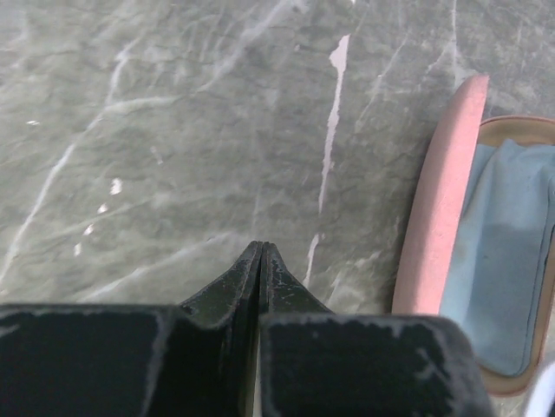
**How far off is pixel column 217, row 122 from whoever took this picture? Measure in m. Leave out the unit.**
0.164

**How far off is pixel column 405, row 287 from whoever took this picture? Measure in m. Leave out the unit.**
0.168

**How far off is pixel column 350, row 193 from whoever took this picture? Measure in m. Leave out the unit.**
0.192

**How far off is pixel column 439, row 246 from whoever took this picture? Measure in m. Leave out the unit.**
0.156

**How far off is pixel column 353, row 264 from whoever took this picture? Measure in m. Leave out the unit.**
0.193

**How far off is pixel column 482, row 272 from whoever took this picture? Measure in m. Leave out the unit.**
0.200

